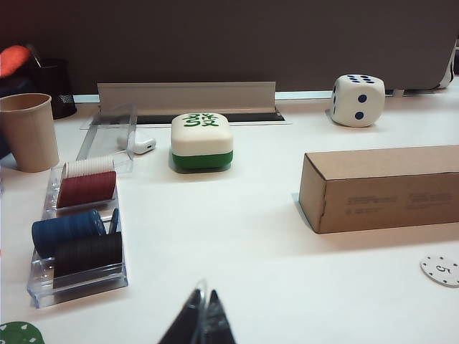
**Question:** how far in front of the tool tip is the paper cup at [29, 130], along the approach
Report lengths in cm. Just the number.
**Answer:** 33.3

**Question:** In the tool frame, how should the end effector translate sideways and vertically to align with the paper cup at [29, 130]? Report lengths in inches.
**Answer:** 10.3 left and 3.1 down

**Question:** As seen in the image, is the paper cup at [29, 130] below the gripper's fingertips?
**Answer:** no

